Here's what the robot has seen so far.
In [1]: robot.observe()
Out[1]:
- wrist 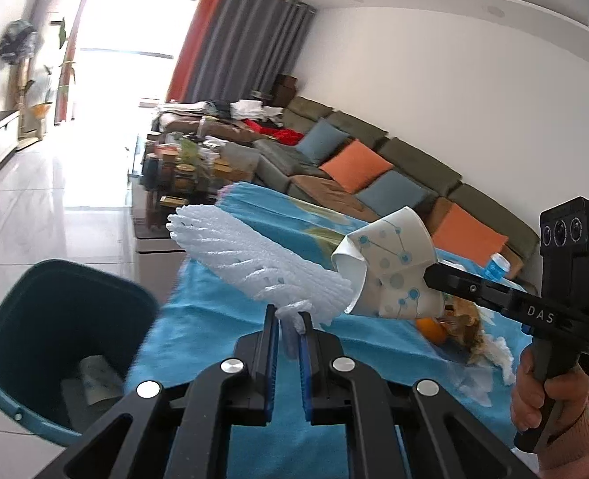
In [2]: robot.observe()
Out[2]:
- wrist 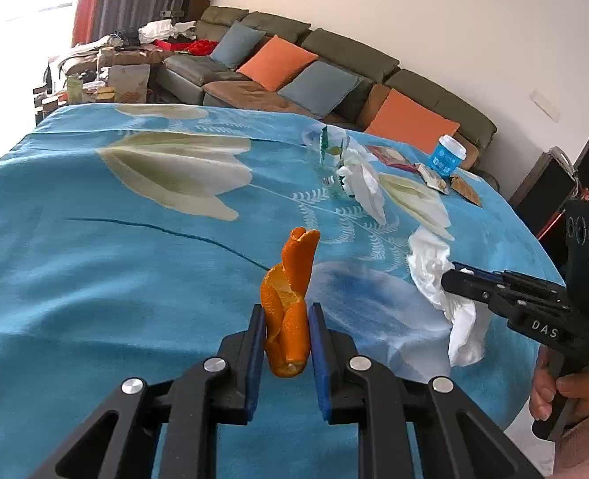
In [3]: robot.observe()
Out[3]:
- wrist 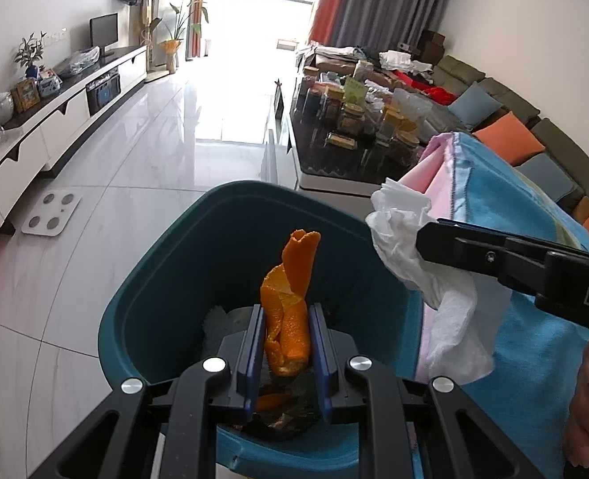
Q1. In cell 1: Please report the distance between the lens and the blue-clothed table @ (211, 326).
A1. The depth is 0.20 metres.

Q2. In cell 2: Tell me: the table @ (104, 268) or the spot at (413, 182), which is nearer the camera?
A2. The table @ (104, 268), it seems.

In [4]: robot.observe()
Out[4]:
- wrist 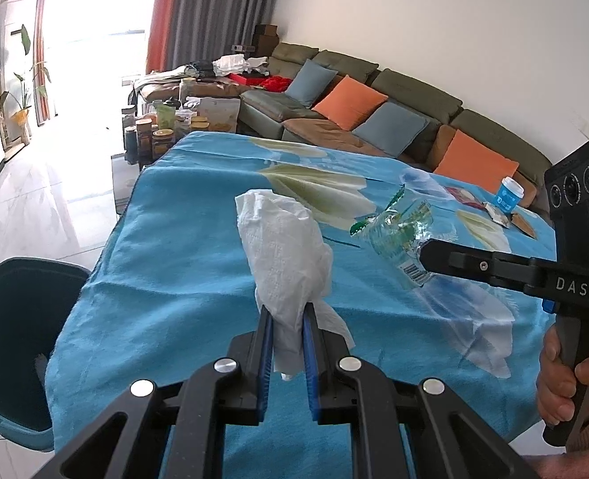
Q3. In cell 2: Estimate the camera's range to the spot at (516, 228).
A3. 0.44 metres.

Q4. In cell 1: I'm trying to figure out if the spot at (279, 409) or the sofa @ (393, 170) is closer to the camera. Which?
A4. It looks like the spot at (279, 409) is nearer.

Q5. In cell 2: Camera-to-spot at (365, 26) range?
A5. 1.29 metres, roughly.

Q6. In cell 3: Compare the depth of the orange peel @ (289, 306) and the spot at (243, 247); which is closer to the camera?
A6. Pretty sure it's the orange peel @ (289, 306).

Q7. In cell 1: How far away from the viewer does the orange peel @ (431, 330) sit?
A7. 0.28 metres.

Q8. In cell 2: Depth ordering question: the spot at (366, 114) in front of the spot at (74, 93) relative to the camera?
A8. nope

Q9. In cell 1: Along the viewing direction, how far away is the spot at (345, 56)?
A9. That's 2.38 metres.

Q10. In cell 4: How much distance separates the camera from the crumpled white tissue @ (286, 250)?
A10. I'd estimate 0.12 metres.

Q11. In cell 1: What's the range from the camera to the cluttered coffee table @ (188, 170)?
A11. Maybe 0.93 metres.

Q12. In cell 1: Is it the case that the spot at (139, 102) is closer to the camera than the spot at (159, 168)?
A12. nope

